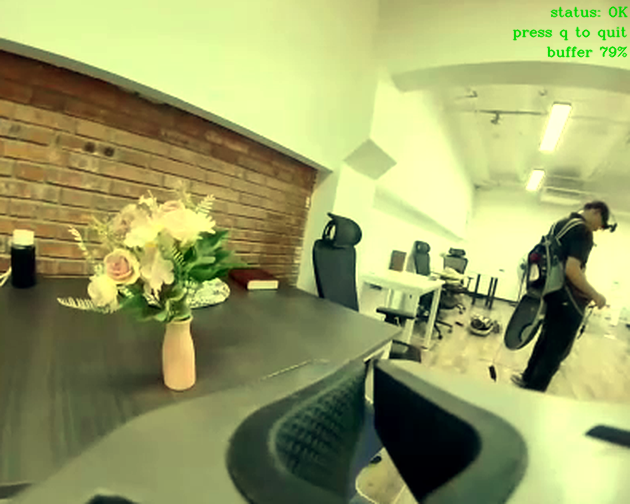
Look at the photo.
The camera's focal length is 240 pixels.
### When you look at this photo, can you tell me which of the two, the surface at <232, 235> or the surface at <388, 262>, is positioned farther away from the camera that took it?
I'd go with the surface at <388, 262>.

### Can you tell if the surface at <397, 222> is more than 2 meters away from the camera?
Yes.

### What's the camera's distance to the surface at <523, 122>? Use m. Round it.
It's about 2.4 meters away.

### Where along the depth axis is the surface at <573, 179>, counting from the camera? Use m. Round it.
Roughly 3.2 meters.

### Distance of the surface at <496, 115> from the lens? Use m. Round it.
Close to 2.4 meters.

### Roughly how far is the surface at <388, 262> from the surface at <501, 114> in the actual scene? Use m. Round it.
2.7 meters

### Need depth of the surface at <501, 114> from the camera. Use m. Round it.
2.4 meters or so.

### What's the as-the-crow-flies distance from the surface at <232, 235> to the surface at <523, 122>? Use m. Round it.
Estimated: 4.1 meters.

